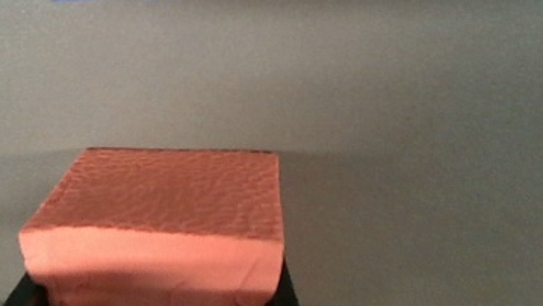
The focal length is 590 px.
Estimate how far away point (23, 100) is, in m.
0.18
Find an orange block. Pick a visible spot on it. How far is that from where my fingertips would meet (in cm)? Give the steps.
Where the fingertips would meet: pixel (161, 298), depth ≈ 16.4 cm
Orange block: pixel (155, 247), depth ≈ 12.8 cm
Ahead = object depth − fingertip depth = 12.8 − 16.4 = -3.6 cm
Right of the fingertips ≈ 0.1 cm
Down from the fingertips ≈ -2.5 cm
Distance = √(ahead² + right² + down²) = √((-3.6)² + 0.1² + (-2.5)²) = 4.4 cm
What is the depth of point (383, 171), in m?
0.18
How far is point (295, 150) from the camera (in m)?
0.18
